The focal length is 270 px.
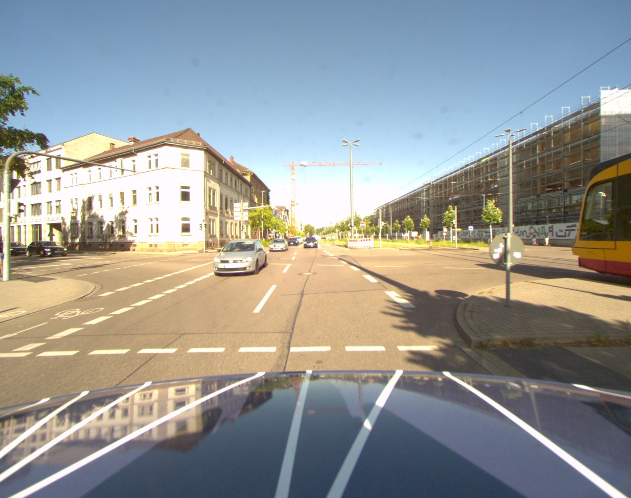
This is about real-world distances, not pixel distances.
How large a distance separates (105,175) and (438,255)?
133 feet

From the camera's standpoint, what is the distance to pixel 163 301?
7397mm

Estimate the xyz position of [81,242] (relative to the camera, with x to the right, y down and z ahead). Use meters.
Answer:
(-33.24, -1.02, 37.10)

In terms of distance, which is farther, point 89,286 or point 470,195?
point 470,195

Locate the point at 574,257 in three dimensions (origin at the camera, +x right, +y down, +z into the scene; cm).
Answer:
(745, 23, 794)

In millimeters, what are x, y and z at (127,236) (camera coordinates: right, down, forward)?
(-23579, -1547, 32733)

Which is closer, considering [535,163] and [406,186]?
[406,186]

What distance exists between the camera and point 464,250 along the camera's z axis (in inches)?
1031

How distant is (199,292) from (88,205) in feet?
132

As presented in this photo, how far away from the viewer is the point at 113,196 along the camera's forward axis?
3355 cm

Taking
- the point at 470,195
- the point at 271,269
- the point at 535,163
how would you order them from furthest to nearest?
the point at 470,195, the point at 535,163, the point at 271,269

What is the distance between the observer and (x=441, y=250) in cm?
2679

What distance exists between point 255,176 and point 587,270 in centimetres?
5589

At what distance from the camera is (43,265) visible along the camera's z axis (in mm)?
16357

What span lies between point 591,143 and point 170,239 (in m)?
62.0

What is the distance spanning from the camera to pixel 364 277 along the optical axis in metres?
10.3

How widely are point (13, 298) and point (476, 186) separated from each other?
8146cm

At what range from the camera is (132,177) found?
31678 millimetres

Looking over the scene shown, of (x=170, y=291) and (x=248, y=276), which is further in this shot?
(x=248, y=276)

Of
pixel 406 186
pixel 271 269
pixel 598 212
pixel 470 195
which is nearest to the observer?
pixel 598 212

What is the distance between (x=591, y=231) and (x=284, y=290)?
863 cm

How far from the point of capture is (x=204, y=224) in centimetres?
3079

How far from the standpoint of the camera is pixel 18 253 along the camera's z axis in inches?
997
